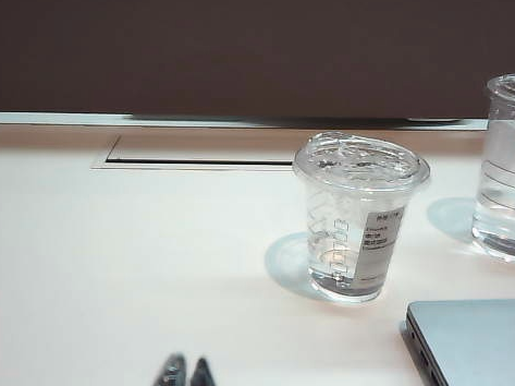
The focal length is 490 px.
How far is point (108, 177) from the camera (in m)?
0.579
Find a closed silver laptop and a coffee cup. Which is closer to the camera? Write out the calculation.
Closed silver laptop: pixel (506, 357), depth: about 30.3 cm
Coffee cup: pixel (360, 215), depth: about 33.9 cm
Comparison: 30.3 < 33.9
Closer: closed silver laptop
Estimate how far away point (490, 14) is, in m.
0.655
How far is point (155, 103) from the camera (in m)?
0.723
